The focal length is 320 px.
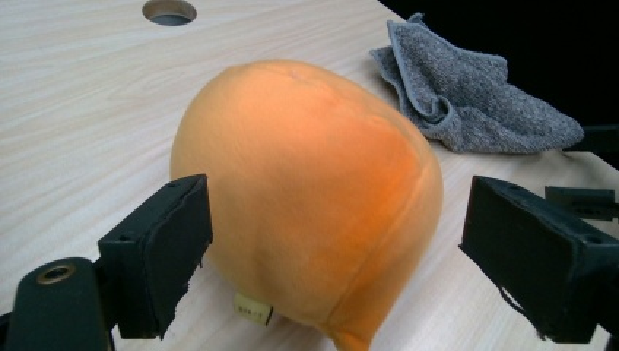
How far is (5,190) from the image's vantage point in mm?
181

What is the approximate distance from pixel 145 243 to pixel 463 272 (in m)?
0.21

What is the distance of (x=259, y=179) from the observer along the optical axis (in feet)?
0.41

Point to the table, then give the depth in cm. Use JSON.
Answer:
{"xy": [72, 110], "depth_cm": 22.2}

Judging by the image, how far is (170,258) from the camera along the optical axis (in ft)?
0.24

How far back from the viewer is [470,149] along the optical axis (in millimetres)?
276

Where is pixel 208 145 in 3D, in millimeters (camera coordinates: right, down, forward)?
(-40, -12, 126)

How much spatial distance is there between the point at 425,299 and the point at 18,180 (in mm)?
257

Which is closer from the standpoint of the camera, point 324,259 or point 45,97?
point 324,259

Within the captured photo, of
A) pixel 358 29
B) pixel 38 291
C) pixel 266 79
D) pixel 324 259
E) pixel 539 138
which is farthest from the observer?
pixel 358 29

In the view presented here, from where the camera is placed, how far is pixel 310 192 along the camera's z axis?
123 mm

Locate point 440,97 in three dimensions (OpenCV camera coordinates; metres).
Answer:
(0.114, -0.068, 0.275)

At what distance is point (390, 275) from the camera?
0.13 m

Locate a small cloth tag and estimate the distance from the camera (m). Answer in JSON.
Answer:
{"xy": [251, 310], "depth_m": 0.131}

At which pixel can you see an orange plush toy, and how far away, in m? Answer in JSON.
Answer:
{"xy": [307, 198], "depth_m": 0.123}

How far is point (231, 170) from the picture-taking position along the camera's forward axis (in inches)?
4.85

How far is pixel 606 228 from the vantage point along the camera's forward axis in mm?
265

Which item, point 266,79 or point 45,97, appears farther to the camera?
point 45,97

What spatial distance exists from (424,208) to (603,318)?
0.232 feet

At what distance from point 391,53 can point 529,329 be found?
245 mm
